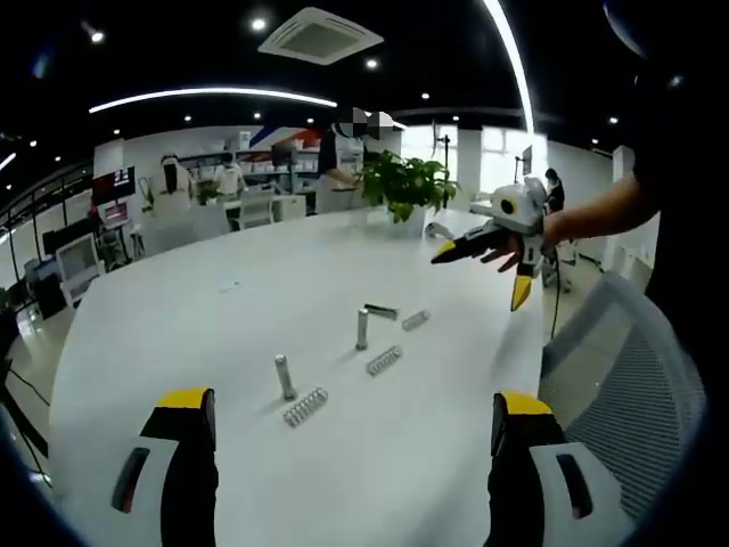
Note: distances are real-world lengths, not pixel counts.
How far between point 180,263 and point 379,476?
810 mm

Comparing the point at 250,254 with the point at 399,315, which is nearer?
the point at 399,315

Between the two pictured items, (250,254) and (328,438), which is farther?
(250,254)

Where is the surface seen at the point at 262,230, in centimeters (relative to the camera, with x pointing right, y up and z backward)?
(-45.2, 23.2, -102.7)

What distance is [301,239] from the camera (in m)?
0.839

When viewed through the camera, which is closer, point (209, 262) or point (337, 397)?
point (337, 397)

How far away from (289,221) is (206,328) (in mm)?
972

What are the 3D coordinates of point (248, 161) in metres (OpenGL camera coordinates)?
(-2.278, 2.441, -4.083)

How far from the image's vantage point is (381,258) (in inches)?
25.64

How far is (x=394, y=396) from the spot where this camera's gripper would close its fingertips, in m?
0.141

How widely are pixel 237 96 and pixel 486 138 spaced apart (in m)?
5.336

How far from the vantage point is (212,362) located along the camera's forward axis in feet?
0.864

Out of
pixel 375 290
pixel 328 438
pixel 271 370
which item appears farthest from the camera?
pixel 375 290

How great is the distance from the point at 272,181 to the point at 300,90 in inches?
78.19

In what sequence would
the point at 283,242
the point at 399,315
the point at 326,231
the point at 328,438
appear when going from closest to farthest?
the point at 328,438
the point at 399,315
the point at 283,242
the point at 326,231

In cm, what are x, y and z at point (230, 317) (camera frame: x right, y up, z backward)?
(-22.4, -6.2, -36.9)

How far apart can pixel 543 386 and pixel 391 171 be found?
2.688 feet

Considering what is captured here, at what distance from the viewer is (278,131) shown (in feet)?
14.165

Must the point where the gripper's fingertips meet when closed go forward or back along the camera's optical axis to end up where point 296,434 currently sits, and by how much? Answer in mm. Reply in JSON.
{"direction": "forward", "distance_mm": 71}

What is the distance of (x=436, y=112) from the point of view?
4.056 metres

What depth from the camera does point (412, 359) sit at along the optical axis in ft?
0.953

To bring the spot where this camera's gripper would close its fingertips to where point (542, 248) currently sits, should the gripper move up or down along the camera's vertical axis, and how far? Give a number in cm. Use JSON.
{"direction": "up", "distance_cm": 10.4}

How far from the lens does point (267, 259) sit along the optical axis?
646mm

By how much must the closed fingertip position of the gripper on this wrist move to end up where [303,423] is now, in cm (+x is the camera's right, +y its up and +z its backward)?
(-5.9, -8.0, -8.4)

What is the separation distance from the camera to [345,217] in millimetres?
1307

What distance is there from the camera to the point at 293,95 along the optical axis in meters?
3.426

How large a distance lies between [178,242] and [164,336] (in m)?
0.820
